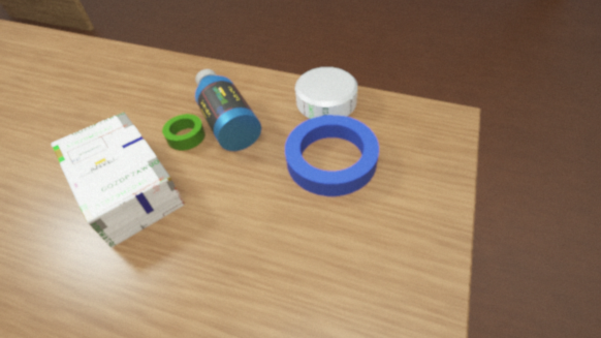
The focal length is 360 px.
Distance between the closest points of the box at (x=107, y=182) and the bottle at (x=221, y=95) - 7 centimeters
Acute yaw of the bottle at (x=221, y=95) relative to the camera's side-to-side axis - 62°
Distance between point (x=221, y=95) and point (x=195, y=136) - 6 centimeters
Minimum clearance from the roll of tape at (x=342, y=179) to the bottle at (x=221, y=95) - 4 centimeters
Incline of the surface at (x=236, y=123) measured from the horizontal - 89°
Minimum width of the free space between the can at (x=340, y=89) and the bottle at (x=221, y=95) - 6 centimeters
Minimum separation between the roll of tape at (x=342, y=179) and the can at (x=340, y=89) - 1 centimeter
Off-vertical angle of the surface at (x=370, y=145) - 90°
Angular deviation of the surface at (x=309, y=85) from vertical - 90°
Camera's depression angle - 50°
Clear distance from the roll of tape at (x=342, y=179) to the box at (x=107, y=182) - 12 centimeters
